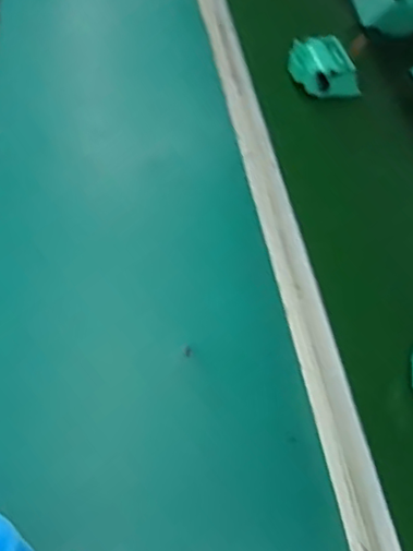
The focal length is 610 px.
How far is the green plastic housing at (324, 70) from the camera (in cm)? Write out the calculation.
Edges: (287, 67), (356, 67)
Physical span ≈ 8.6 cm
Apparent span = 356 - 287 = 69 px
Distance = focal length * physical span / apparent span = 610 * 8.6 / 69 = 76.0 cm
